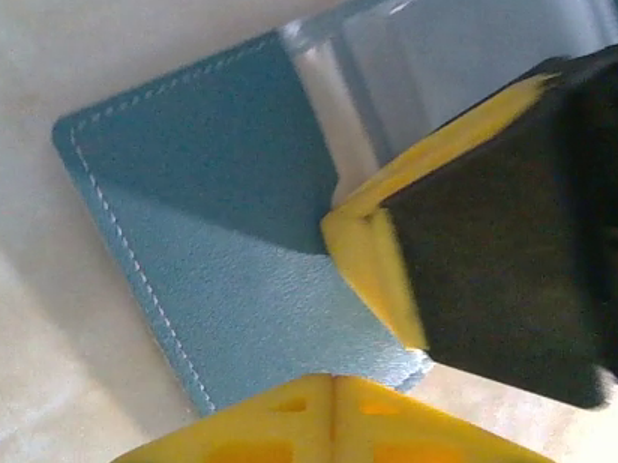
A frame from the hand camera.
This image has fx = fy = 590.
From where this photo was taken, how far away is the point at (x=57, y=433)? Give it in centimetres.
13.3 centimetres
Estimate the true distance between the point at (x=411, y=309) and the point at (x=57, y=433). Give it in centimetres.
8.2 centimetres
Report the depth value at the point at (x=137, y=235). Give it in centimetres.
12.8 centimetres
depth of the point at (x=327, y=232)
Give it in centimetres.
14.2 centimetres
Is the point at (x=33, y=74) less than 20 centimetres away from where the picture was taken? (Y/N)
Y
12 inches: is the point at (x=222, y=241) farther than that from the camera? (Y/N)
N
